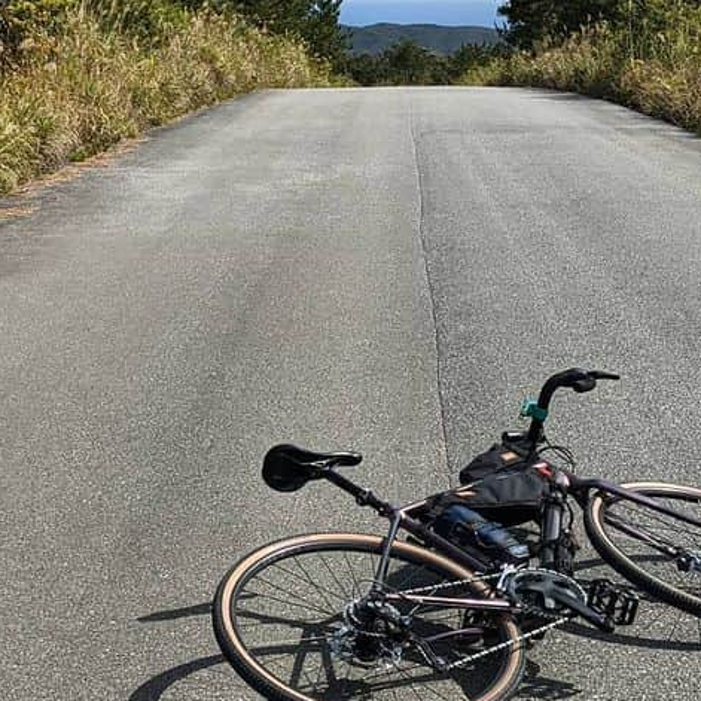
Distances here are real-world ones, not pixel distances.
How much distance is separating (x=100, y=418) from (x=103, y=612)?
1987mm

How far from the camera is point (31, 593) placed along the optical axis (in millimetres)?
4473

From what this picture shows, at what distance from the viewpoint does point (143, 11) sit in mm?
23248

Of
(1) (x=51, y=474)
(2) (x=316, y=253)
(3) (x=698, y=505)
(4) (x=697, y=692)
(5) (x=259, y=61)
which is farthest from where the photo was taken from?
(5) (x=259, y=61)

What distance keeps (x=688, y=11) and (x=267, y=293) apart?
1972cm

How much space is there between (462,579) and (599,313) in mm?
4251

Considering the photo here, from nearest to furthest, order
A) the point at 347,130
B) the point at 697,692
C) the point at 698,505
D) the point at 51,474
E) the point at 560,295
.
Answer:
the point at 697,692 < the point at 698,505 < the point at 51,474 < the point at 560,295 < the point at 347,130

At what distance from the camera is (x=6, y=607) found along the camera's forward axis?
172 inches

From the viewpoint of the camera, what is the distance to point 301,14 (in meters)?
43.1

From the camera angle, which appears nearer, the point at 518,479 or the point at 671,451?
the point at 518,479

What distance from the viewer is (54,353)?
7.34m

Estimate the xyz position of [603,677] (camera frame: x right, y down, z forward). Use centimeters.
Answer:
(66, 85, 387)

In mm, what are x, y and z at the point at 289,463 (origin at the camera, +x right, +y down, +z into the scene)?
(-163, 304, 4052)

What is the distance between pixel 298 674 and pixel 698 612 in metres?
1.14

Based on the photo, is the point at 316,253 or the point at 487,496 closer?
the point at 487,496

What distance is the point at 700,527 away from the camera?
4.46 metres

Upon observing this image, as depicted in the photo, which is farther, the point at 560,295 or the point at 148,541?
the point at 560,295

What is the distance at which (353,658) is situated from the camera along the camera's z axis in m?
3.87

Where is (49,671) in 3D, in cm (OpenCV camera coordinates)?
(-78, 83, 395)

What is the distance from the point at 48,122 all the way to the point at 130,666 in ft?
38.1

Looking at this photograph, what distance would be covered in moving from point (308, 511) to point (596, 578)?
109 centimetres

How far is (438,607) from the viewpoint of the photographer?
4.03m

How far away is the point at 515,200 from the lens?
12422mm
